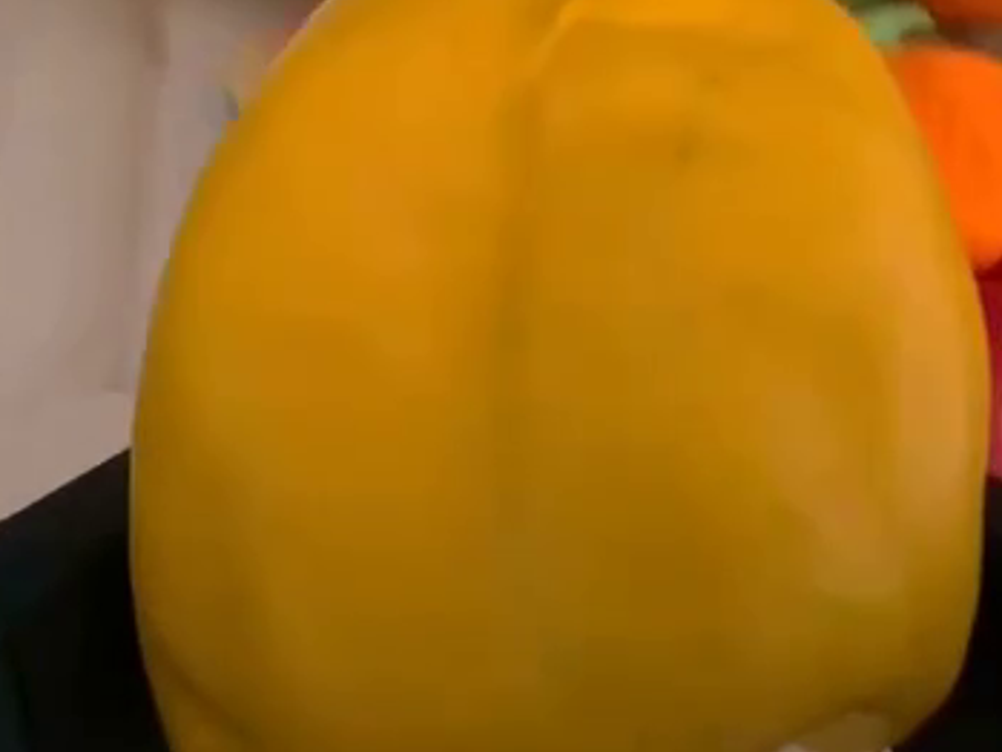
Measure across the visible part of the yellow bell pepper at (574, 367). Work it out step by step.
Real size ≈ 5.8 cm
Endpoints: (147, 367), (983, 367)
Size in the image = 983 - 147 = 836 px
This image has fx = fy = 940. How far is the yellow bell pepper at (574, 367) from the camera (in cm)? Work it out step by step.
Distance from the camera = focal length · real size / size in the image = 940 · 5.8 / 836 = 6.5 cm
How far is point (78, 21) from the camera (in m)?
0.274
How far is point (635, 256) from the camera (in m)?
0.061
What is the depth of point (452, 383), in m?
0.060
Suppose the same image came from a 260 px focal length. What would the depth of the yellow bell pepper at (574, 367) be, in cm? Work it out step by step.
Distance from the camera = focal length · real size / size in the image = 260 · 5.8 / 836 = 1.8 cm
